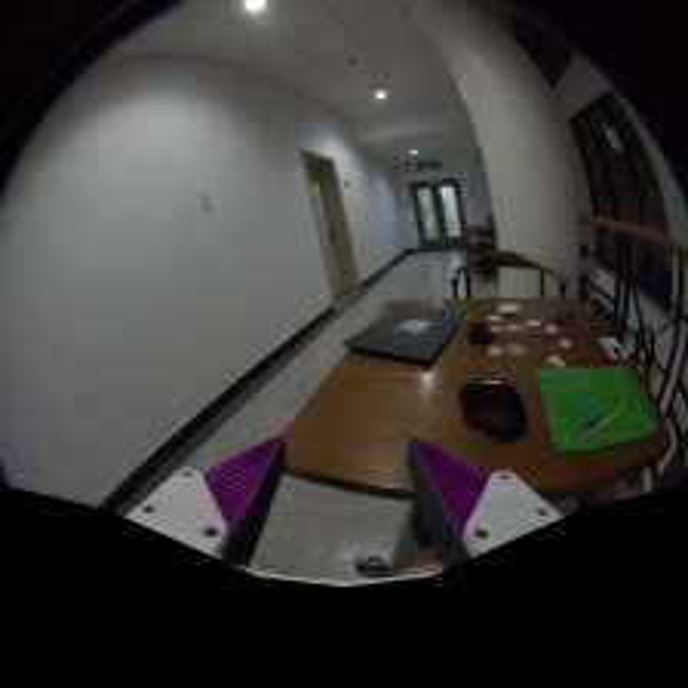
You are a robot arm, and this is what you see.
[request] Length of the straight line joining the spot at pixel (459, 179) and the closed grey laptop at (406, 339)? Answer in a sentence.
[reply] It's about 22 feet.
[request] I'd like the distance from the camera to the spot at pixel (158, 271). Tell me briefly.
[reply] Roughly 4 feet from the viewpoint.
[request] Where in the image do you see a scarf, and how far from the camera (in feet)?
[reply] I'd need a view that shows the scarf, and this one doesn't.
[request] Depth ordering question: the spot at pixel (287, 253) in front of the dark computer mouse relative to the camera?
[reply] Nope
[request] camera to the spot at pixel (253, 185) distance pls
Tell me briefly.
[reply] Approximately 6 feet.
